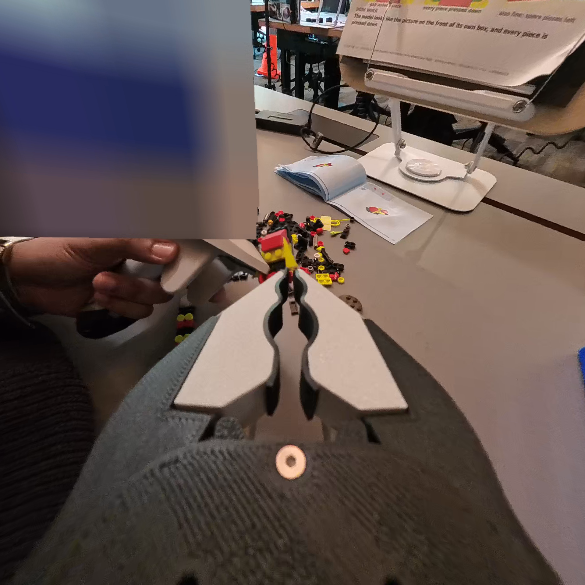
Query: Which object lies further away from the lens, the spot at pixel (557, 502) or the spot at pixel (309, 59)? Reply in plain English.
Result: The spot at pixel (309, 59) is further away.
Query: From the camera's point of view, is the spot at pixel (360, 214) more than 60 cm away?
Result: No
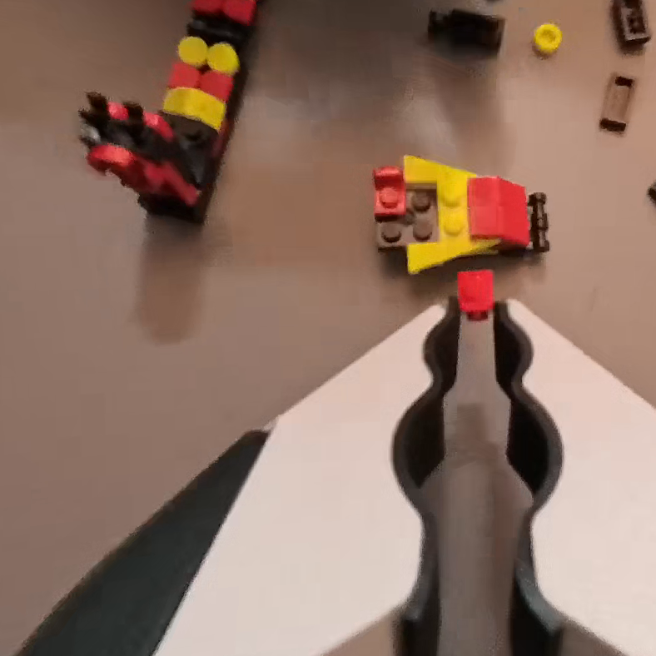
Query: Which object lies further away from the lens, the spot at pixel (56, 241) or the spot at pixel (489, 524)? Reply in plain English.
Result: The spot at pixel (56, 241) is further away.
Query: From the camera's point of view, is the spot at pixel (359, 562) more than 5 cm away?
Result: Yes
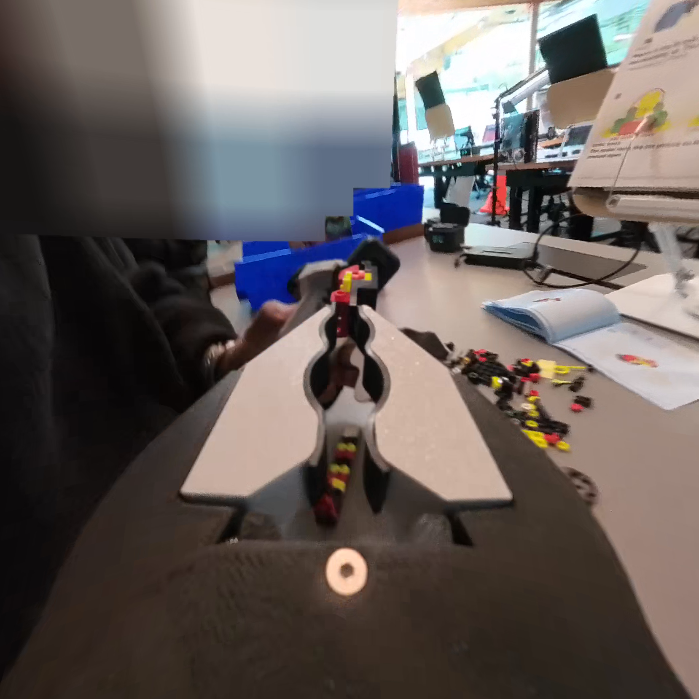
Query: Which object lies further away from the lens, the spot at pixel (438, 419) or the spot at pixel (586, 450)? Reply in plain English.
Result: The spot at pixel (586, 450) is further away.
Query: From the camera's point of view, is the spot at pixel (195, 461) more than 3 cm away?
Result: Yes
